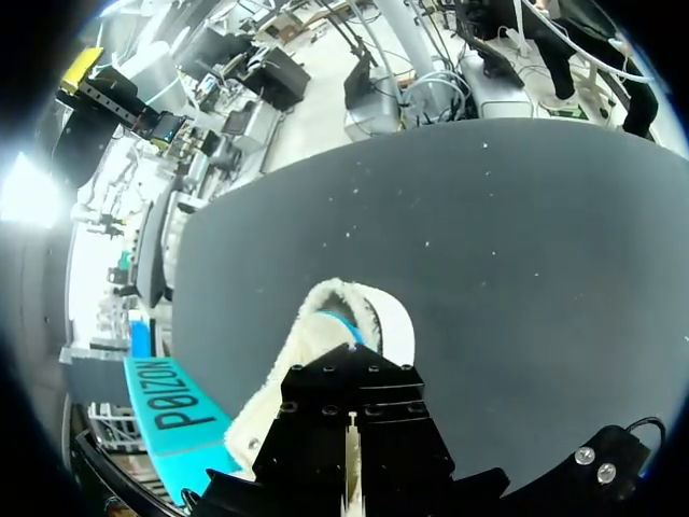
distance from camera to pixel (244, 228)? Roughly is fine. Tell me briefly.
About 30 cm from the camera.
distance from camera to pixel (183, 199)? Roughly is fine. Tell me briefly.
About 95 cm from the camera.
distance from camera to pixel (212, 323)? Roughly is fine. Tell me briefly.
About 31 cm from the camera.
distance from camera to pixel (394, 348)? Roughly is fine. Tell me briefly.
About 13 cm from the camera.
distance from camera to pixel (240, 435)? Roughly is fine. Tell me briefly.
About 10 cm from the camera.
